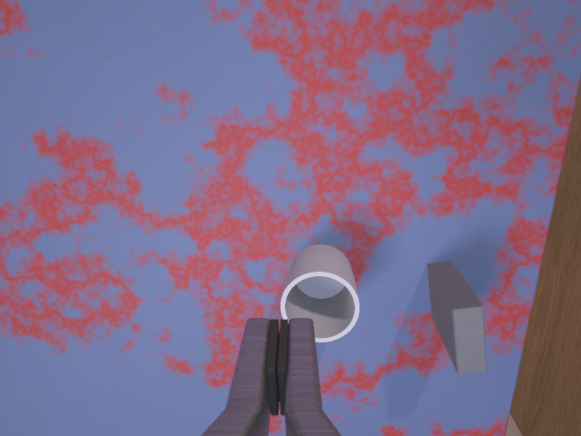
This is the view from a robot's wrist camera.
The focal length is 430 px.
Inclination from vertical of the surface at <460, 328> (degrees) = 90 degrees
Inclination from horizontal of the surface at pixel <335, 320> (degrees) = 89 degrees
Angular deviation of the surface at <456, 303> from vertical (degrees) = 0 degrees
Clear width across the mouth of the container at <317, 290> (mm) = 45 millimeters
